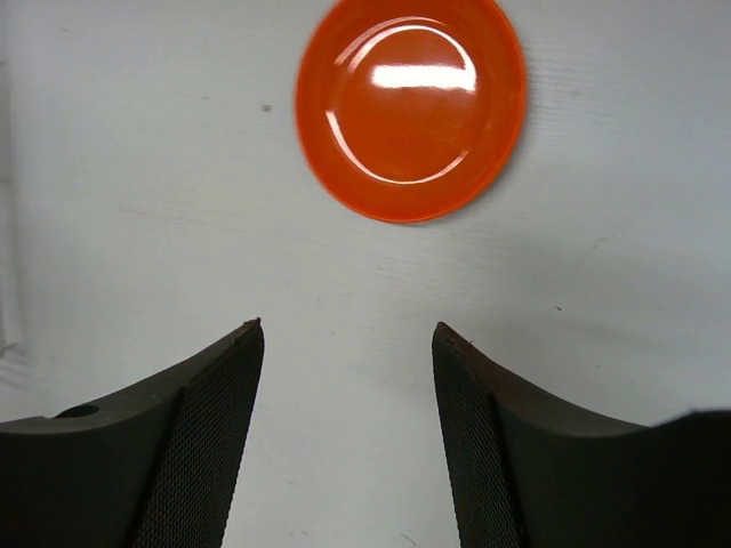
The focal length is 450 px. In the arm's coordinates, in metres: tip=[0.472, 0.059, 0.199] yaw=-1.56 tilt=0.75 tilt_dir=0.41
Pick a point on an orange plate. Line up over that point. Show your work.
Orange plate: at (412, 86)
Where the gripper would land: (445, 256)
Gap right in the picture ≈ -0.024 m
Gap up in the picture ≈ 0.112 m
Picture right, in the arm's axes = (cos(yaw), sin(yaw)) = (cos(-1.56), sin(-1.56)) = (0.011, -1.000)
Picture up, in the arm's axes = (-sin(yaw), cos(yaw)) = (1.000, 0.011)
Move = gap right × picture right + gap up × picture up = -0.024 × (0.011, -1.000) + 0.112 × (1.000, 0.011) = (0.112, 0.025) m
Goal = tip + move = (0.472, 0.059) + (0.112, 0.025) = (0.584, 0.084) m
Distance to move = √(0.112² + 0.025²) = 0.115 m
Lined up already (within 0.02 m)? 0.115 ≥ 0.02, so no
